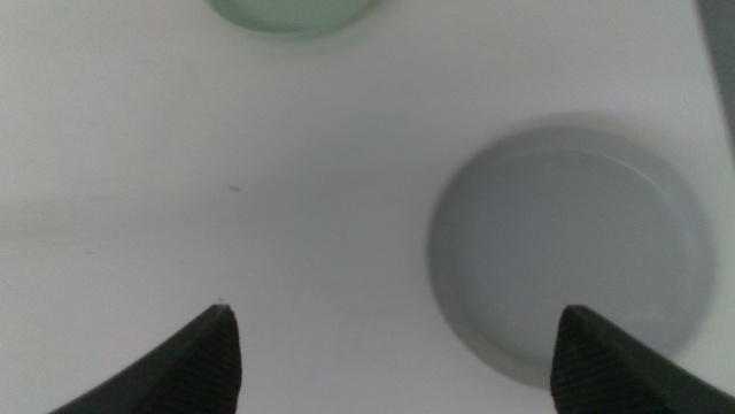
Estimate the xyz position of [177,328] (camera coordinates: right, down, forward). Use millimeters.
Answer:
(-141, 90, 386)

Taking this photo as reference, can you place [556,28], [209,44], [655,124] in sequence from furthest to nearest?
1. [209,44]
2. [556,28]
3. [655,124]

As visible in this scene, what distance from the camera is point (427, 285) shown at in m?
0.37

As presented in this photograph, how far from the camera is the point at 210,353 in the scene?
10.0 cm

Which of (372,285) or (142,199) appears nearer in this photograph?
(372,285)

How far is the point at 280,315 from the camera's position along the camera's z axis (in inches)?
14.88

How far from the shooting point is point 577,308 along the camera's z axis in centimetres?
11.3

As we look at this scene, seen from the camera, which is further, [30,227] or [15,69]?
[15,69]

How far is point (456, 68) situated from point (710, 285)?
0.777 ft

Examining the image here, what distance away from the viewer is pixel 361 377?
0.36 metres

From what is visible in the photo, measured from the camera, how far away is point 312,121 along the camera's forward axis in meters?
0.42

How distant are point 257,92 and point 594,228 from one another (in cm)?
28.2

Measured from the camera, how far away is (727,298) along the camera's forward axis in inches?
13.54

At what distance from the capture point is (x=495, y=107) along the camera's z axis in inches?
15.83

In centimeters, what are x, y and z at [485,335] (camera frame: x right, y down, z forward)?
(8.0, 8.8, 35.5)

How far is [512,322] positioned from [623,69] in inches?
8.33

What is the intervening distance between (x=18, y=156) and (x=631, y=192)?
1.603 feet
